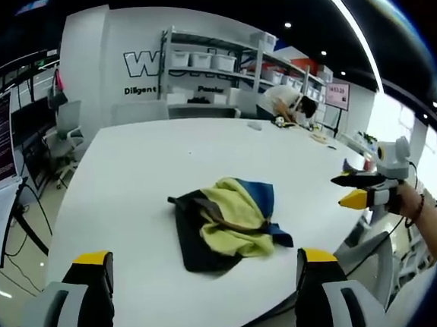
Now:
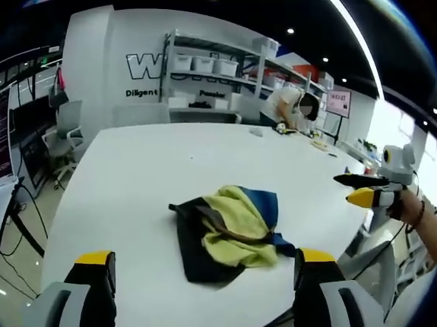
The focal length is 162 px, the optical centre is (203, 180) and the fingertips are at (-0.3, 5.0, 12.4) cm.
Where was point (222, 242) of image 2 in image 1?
[219, 232]
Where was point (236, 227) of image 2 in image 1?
[233, 218]
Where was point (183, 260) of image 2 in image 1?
[182, 251]
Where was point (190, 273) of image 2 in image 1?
[188, 263]
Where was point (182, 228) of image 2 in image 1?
[180, 220]
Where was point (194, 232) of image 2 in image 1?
[192, 223]
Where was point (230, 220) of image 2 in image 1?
[227, 211]
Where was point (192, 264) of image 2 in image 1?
[191, 254]
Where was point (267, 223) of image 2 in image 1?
[264, 213]
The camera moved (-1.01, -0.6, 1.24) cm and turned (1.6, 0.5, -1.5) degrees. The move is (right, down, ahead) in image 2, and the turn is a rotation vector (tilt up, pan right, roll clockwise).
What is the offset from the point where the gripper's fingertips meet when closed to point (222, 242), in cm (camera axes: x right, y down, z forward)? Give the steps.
In image 1: (219, 232)
Lens distortion: small
With the camera's turn undone = (219, 232) rotated by (-1.6, -0.5, 1.5) degrees = (216, 237)
Parallax in x = 216 - 222 = -6 px, too small to triangulate
Depth by eye ≈ 29.7 cm
Right of the camera ≈ 3.7 cm
Down from the camera ≈ 12.1 cm
From the fingertips = (right, down, depth) - fingertips = (3.7, 12.1, 29.7) - (-0.3, 5.0, 12.4) = (4.0, 7.1, 17.3) cm
Would the fingertips close on that exact spot? no
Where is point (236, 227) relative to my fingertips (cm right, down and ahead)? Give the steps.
In image 1: (233, 218)
Lens distortion: small
With the camera's turn undone = (233, 218) rotated by (-1.6, -0.5, 1.5) degrees = (231, 224)
Parallax in x = 231 - 236 = -5 px, too small to triangulate
Depth by eye ≈ 32.8 cm
Right of the camera ≈ 7.1 cm
Down from the camera ≈ 10.1 cm
From the fingertips = (right, down, depth) - fingertips = (7.1, 10.1, 32.8) - (-0.3, 5.0, 12.4) = (7.4, 5.1, 20.4) cm
Would the fingertips close on that exact spot? no
